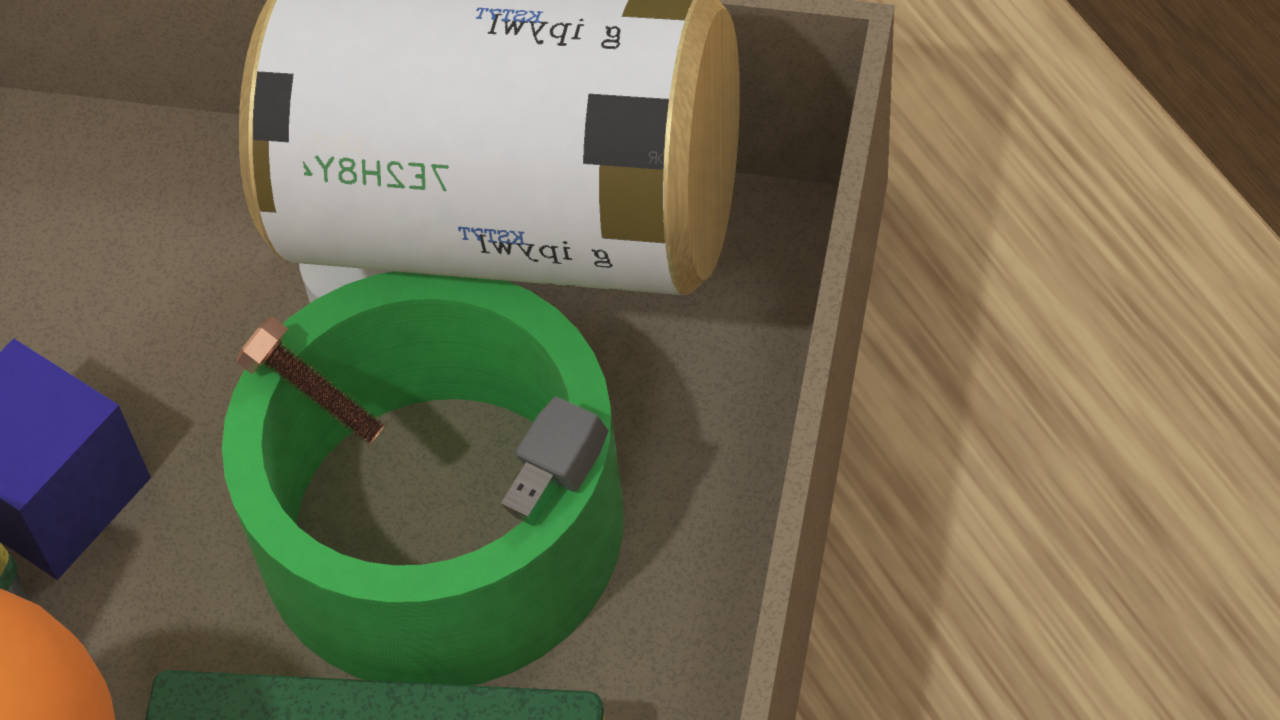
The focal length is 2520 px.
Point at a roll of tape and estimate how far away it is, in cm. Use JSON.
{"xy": [388, 370], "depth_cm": 65.8}
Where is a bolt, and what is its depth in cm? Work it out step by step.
Pixel: (305, 379)
Opposite edges: (251, 336), (376, 436)
Apparent size = sqrt((376 - 251)^2 + (436 - 336)^2) = 160 px
True size ≈ 3.9 cm
Depth = focal length * true size / apparent size = 2520 * 3.9 / 160 = 61.4 cm
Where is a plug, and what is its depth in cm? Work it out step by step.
Pixel: (554, 457)
Opposite edges: (518, 517), (584, 409)
Apparent size = sqrt((584 - 518)^2 + (517 - 409)^2) = 127 px
True size ≈ 3.0 cm
Depth = focal length * true size / apparent size = 2520 * 3.0 / 127 = 59.5 cm
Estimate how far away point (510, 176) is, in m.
0.587
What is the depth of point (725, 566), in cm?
64.2
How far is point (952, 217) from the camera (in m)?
0.700
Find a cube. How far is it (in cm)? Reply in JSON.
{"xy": [59, 461], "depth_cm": 62.7}
